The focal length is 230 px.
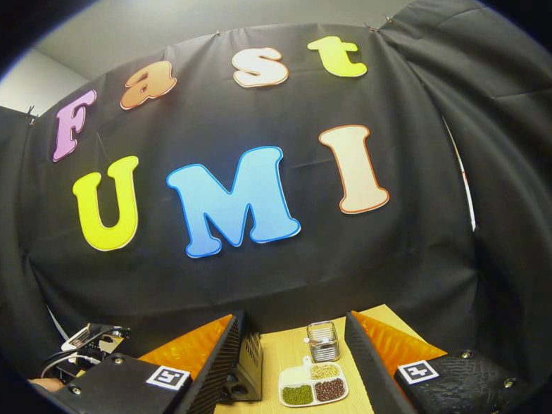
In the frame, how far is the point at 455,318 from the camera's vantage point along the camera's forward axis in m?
0.576

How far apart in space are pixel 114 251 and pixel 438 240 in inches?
43.50

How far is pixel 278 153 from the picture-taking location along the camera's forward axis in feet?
2.071

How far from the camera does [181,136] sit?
61.2 cm

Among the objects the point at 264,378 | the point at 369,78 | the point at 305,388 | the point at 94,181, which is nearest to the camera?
the point at 305,388

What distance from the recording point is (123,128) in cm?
59.2

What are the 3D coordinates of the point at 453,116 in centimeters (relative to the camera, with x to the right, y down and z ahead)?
(64.4, -40.3, 57.4)

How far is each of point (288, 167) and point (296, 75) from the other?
15.34 inches

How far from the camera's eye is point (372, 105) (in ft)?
2.165

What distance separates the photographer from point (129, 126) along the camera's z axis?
595 mm

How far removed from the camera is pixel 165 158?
1.990 ft

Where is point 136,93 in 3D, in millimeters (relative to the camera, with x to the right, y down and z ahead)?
(-504, -479, 599)

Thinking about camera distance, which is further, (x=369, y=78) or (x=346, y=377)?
(x=369, y=78)

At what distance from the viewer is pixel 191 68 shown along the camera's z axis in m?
0.622

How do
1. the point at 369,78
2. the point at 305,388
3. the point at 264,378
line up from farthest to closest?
the point at 369,78 → the point at 264,378 → the point at 305,388

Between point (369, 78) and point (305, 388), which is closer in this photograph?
point (305, 388)

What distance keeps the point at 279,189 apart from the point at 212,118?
32.4cm

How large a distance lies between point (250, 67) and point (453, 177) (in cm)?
84.9

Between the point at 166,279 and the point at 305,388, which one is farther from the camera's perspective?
the point at 166,279

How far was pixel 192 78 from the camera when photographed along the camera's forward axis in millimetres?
620

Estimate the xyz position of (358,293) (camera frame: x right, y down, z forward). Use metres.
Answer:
(0.264, 0.312, 0.639)

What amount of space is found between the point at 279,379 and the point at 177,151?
2.467 ft

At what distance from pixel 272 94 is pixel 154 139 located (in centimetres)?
40.3
